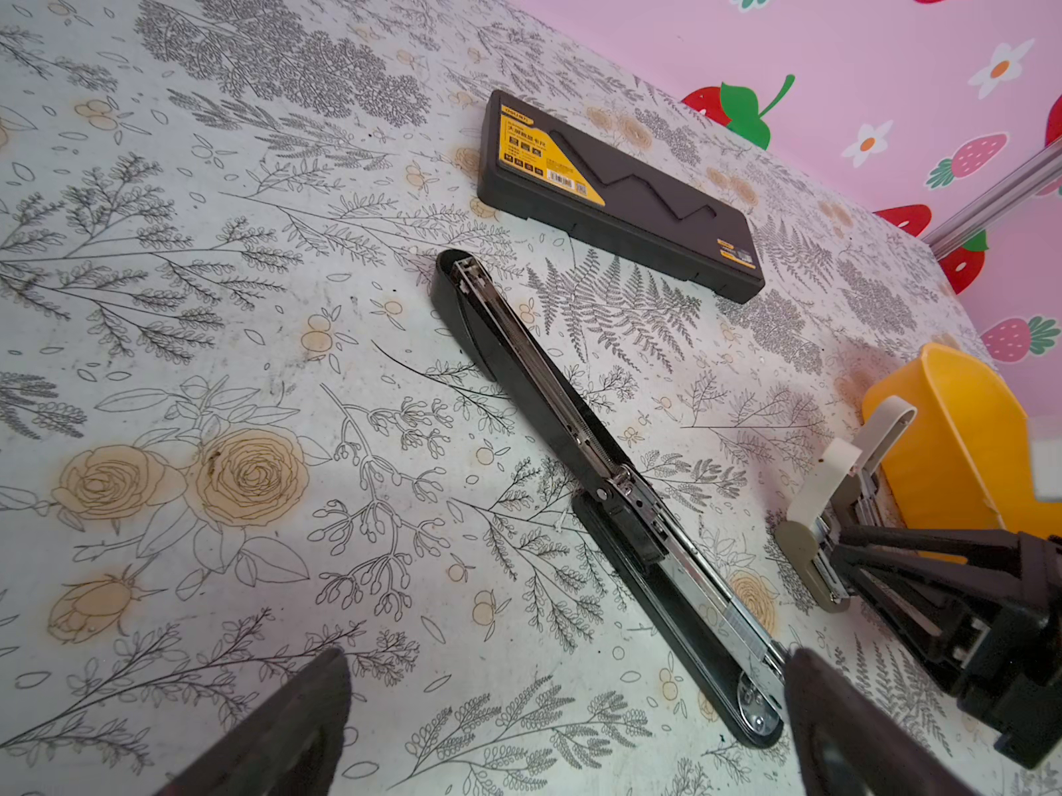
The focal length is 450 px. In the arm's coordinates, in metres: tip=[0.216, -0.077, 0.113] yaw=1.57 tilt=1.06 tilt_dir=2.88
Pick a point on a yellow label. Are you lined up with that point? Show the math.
Yellow label: pixel (525, 150)
Going straight down, the gripper lands at: (451, 687)
Error right in the picture ≈ 0.004 m
Error up in the picture ≈ 0.298 m
Picture right, in the arm's axes = (cos(yaw), sin(yaw)) = (cos(1.57), sin(1.57)) = (0.001, 1.000)
Picture up, in the arm's axes = (-sin(yaw), cos(yaw)) = (-1.000, 0.001)
Move = error right × picture right + error up × picture up = 0.004 × (0.001, 1.000) + 0.298 × (-1.000, 0.001) = (-0.298, 0.004) m
Goal = tip + move = (0.216, -0.077) + (-0.298, 0.004) = (-0.082, -0.073) m
Distance to move = √((-0.298)² + 0.004²) = 0.298 m
Lined up (within 0.02 m)? 0.298 ≥ 0.02, so no
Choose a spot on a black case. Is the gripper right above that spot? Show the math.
Black case: pixel (658, 222)
Going straight down, the gripper lands at: (451, 687)
Error right in the picture ≈ 0.115 m
Error up in the picture ≈ 0.294 m
Picture right, in the arm's axes = (cos(yaw), sin(yaw)) = (cos(1.57), sin(1.57)) = (0.001, 1.000)
Picture up, in the arm's axes = (-sin(yaw), cos(yaw)) = (-1.000, 0.001)
Move = error right × picture right + error up × picture up = 0.115 × (0.001, 1.000) + 0.294 × (-1.000, 0.001) = (-0.294, 0.115) m
Goal = tip + move = (0.216, -0.077) + (-0.294, 0.115) = (-0.078, 0.038) m
Distance to move = √((-0.294)² + 0.115²) = 0.316 m
Lined up (within 0.02 m)? 0.316 ≥ 0.02, so no
